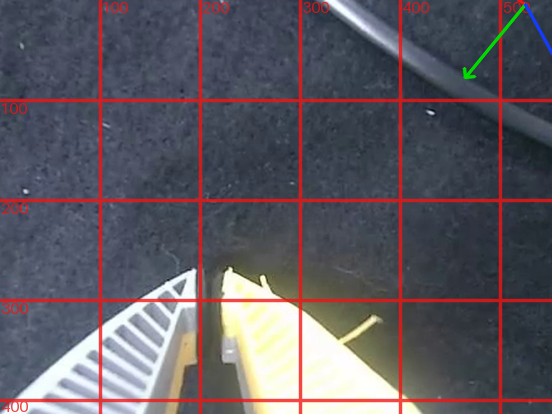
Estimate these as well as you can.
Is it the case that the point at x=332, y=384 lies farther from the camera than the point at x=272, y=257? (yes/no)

no

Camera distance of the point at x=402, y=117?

12.0 centimeters

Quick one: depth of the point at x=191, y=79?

11.9 centimeters

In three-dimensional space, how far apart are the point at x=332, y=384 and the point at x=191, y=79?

6.7 centimeters

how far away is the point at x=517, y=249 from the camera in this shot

12.2 centimeters

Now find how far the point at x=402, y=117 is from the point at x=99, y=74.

6.4 centimeters

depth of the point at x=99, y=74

12.0 centimeters

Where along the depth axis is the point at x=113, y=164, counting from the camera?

12.1 centimeters

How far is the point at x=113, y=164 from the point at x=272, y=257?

3.9 centimeters

